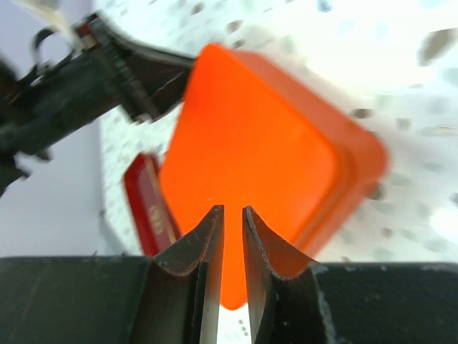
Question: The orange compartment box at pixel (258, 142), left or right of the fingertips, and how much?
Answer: 1.9 cm right

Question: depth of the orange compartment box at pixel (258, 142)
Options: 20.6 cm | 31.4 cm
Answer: 20.6 cm

